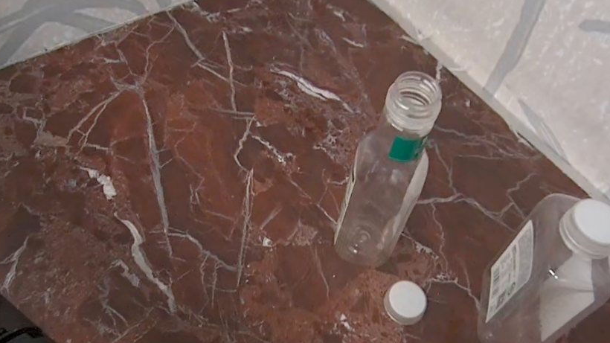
Operator: With the origin at the bottle at (x=391, y=161) and x increasing to the right in the image, is the white cap at (x=590, y=226)'s x coordinate negative or positive?
[A] positive
[B] negative
Robot: [A] positive
Operator: With y growing downward, would a filter keeping objects whose y is greater than the y of the white cap at (x=590, y=226) keep the bottle at (x=391, y=161)?
[A] no
[B] yes
Robot: [A] no
Operator: To carry something from the white cap at (x=590, y=226) over to the bottle at (x=391, y=161), which direction in the camera image does the arm travel, left or right?
[A] right
[B] left
Robot: [B] left
